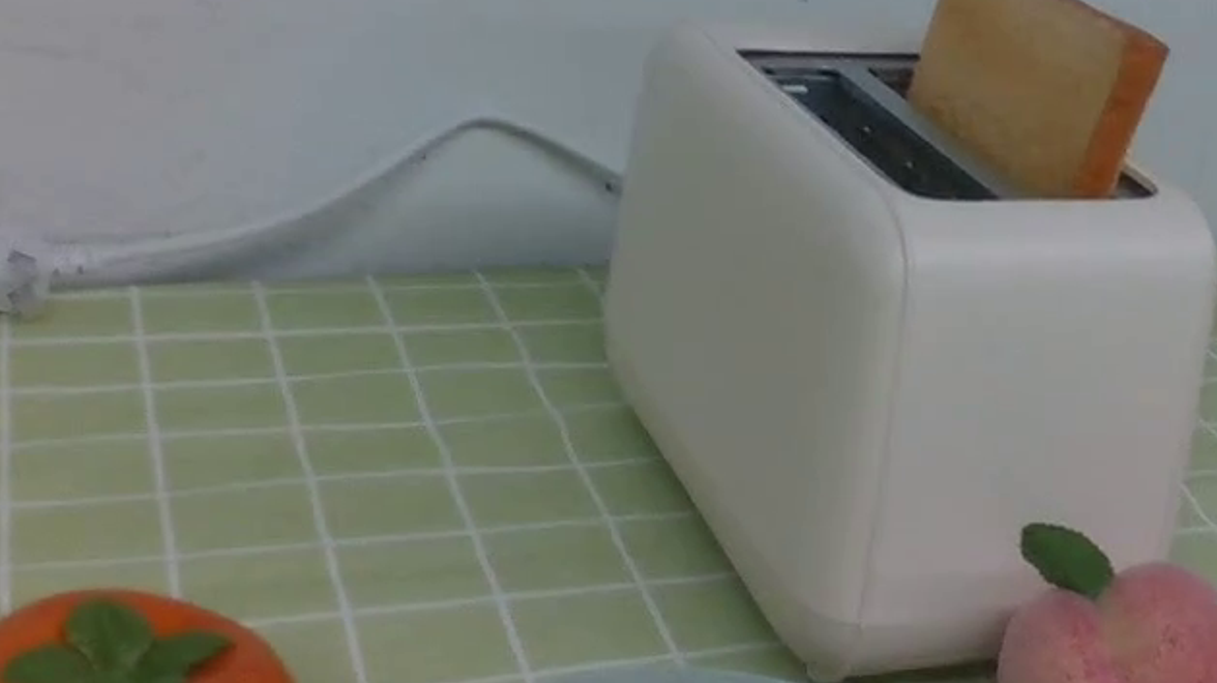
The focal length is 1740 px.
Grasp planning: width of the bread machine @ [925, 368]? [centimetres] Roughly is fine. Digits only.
17

